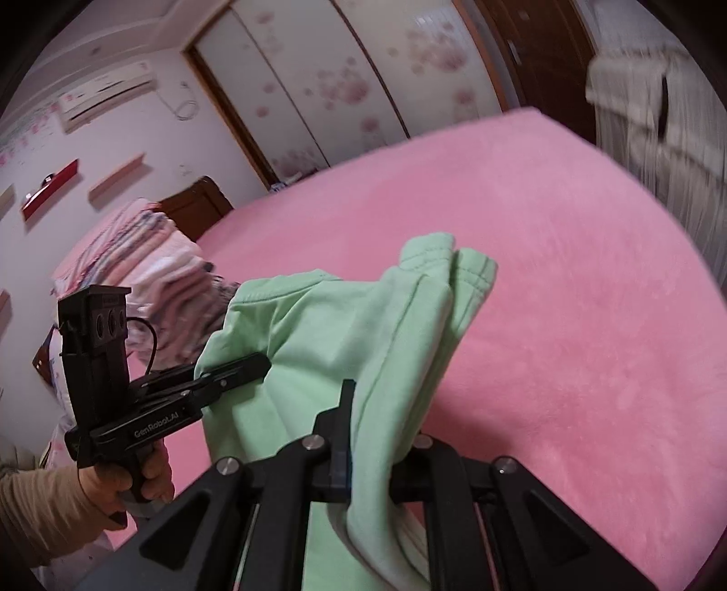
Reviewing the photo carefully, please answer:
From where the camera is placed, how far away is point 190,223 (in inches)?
61.76

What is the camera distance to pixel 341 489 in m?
0.067

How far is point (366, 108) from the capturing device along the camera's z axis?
1.551 m

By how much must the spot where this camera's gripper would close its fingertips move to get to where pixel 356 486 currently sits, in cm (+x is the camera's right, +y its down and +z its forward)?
(-0.4, 1.3, -5.9)

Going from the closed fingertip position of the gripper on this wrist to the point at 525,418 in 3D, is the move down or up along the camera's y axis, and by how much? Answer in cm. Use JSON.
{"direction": "down", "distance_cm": 3.6}

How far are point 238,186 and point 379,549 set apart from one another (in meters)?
2.500

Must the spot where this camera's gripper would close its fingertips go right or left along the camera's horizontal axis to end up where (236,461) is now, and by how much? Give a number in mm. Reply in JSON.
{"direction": "left", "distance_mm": 39}

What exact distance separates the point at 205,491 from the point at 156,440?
159 millimetres

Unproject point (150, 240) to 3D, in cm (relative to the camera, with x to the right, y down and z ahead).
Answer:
(-92.8, -32.5, 91.2)

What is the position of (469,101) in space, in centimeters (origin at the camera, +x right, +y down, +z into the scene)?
(66.4, -136.4, 128.9)

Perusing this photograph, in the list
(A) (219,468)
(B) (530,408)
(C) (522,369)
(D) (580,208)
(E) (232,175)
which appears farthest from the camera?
(E) (232,175)

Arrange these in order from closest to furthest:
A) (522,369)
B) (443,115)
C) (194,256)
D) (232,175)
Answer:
1. (522,369)
2. (194,256)
3. (443,115)
4. (232,175)

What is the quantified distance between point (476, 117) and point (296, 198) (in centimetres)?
129.4

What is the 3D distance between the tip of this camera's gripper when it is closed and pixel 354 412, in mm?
38

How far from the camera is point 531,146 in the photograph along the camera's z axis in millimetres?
482

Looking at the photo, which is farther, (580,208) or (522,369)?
(580,208)

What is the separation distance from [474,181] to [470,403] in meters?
0.443

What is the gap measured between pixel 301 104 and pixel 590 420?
232.6 cm

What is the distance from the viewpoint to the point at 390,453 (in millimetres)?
73

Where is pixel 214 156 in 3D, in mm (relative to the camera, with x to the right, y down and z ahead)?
(-1235, -1310, 1770)

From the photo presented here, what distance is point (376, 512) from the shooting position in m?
0.066

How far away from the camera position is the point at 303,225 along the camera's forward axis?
76.1cm

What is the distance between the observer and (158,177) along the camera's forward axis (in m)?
1.389

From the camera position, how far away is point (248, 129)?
1.894 metres

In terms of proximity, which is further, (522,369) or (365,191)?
(365,191)

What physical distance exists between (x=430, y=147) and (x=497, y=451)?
0.953 m

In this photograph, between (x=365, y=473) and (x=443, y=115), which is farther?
(x=443, y=115)
